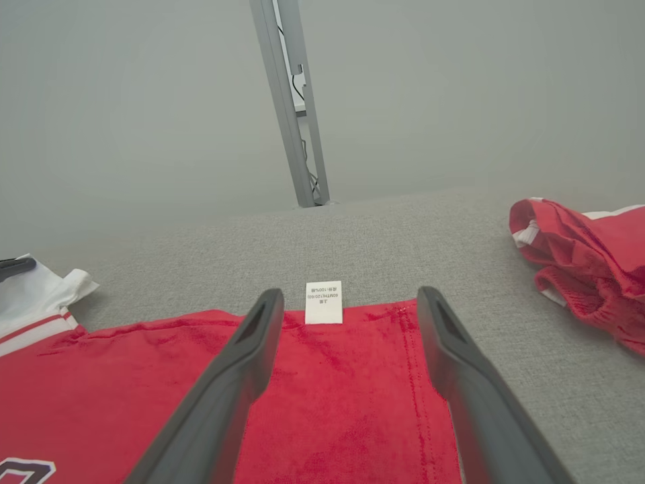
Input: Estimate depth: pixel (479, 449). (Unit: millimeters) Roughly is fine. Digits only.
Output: 58
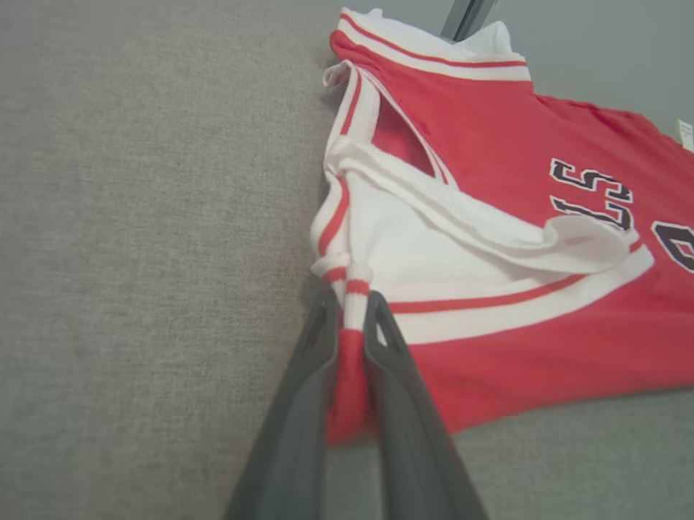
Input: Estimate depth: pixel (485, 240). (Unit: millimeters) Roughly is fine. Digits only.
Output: 147
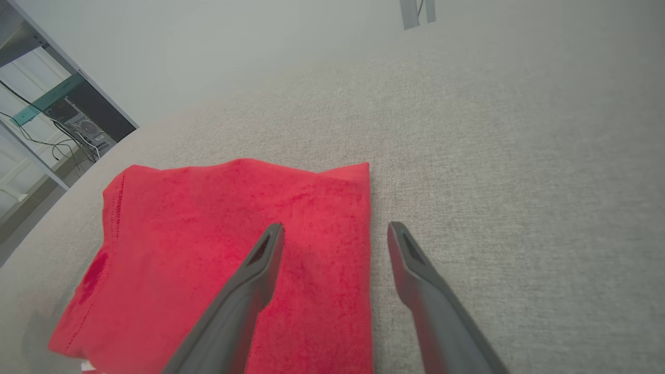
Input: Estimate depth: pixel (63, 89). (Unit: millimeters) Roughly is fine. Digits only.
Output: 1072
